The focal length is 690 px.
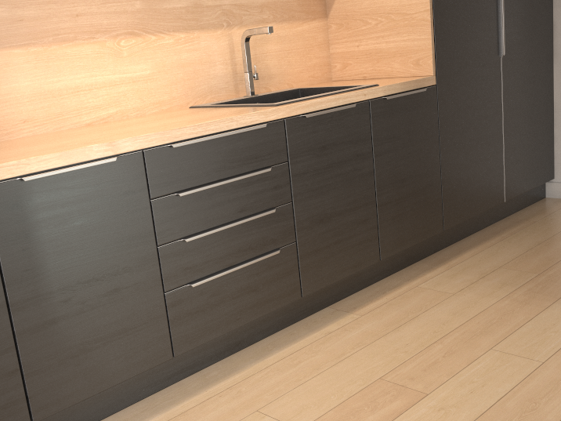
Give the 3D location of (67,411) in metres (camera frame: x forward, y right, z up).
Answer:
(2.05, -0.64, -0.60)

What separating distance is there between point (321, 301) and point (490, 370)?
0.80 meters

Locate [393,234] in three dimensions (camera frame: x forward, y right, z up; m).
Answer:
(3.07, 0.49, -0.10)

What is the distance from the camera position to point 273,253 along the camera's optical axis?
2.52 metres

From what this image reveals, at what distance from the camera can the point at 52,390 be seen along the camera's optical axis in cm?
195

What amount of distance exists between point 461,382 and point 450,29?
5.69 ft

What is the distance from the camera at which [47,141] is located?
2.20 meters

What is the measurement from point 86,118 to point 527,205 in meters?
2.62

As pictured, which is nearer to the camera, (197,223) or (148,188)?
(148,188)

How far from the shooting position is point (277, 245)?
8.38 feet

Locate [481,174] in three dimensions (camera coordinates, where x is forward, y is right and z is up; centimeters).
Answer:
(356, 101, 18)

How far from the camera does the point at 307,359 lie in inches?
95.1

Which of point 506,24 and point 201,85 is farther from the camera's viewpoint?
point 506,24

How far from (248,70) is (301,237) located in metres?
0.84

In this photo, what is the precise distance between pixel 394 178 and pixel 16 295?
173cm

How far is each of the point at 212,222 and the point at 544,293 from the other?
1380mm

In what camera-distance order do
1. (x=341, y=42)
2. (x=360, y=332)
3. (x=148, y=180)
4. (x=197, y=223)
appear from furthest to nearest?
(x=341, y=42), (x=360, y=332), (x=197, y=223), (x=148, y=180)

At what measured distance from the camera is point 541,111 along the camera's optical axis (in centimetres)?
396

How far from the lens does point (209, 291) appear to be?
2337mm

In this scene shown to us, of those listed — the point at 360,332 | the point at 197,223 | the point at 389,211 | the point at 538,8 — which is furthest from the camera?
the point at 538,8

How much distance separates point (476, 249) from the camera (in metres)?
3.40

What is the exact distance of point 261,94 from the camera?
311cm
